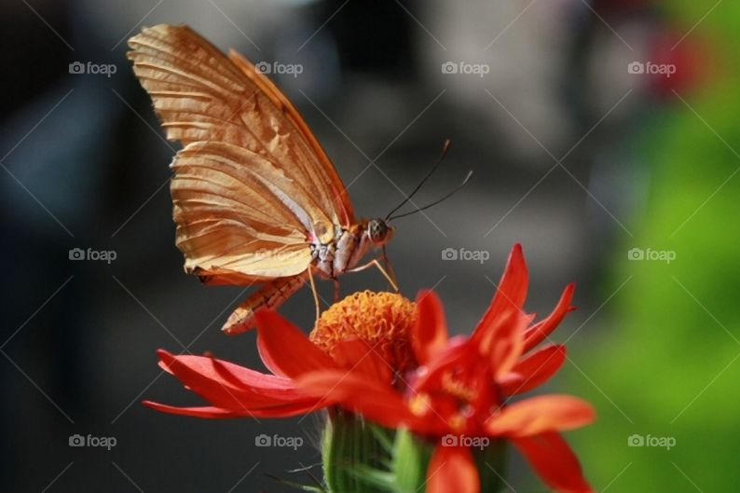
please estimate depth for the red petal located at [234, 414]
Give it in cm. Answer: Approx. 21.0 cm.
Guess how far the orange butterfly located at [248, 175] is from the lens. Give it in cm. Answer: Approx. 26.1 cm.
From where this photo was taken, how far away is the surface at [695, 175] (cm)? Answer: Approx. 32.7 cm.
Quick one: depth of the surface at [217, 250] (cm)? Answer: Approx. 26.1 cm.
